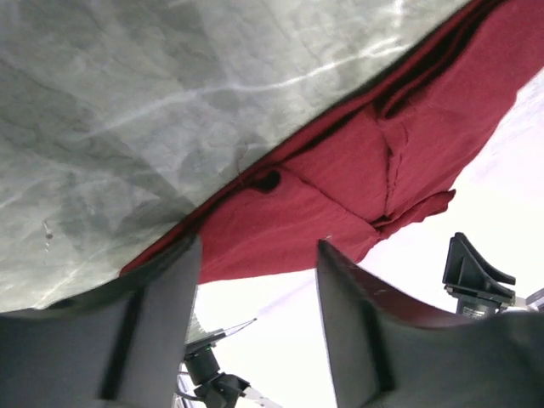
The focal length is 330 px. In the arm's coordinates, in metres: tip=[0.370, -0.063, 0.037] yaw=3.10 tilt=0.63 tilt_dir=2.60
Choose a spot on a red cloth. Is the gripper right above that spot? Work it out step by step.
Red cloth: pixel (348, 186)
Spot straight below the gripper: (233, 207)
Gap right in the picture ≈ 0.089 m
Gap up in the picture ≈ -0.075 m, ignoring height (the point only appears above the landing spot because of the viewpoint)
Picture right, in the arm's axes = (cos(yaw), sin(yaw)) = (cos(3.10), sin(3.10)) = (-0.999, 0.042)
Picture up, in the arm's axes = (-sin(yaw), cos(yaw)) = (-0.042, -0.999)
Move = gap right × picture right + gap up × picture up = 0.089 × (-0.999, 0.042) + (-0.075) × (-0.042, -0.999) = (-0.086, 0.079) m
New position = tip + move = (0.370, -0.063) + (-0.086, 0.079) = (0.284, 0.016) m
Length of the move = √((-0.086)² + 0.079²) = 0.117 m
Lined up (within 0.02 m)? 0.117 ≥ 0.02, so no
